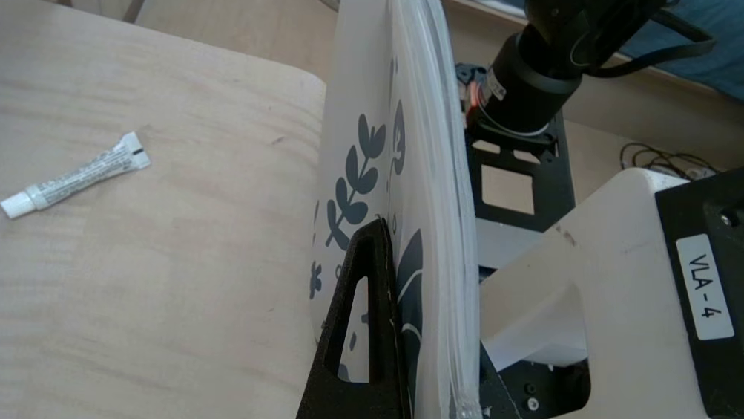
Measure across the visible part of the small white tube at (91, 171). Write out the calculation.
True span ≈ 7.6 cm
Edge pixels: (6, 215), (143, 146)
Span in the image = √((143 - 6)² + (215 - 146)²) = 153 px
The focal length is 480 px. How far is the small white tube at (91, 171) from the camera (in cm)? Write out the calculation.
Depth = focal length × true span / span in the image = 480 × 7.6 / 153 = 23.8 cm
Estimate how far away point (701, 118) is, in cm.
152.9
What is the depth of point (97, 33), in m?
0.305
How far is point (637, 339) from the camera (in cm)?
19.1
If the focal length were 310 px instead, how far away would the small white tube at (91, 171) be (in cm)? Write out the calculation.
Depth = focal length × true span / span in the image = 310 × 7.6 / 153 = 15.4 cm
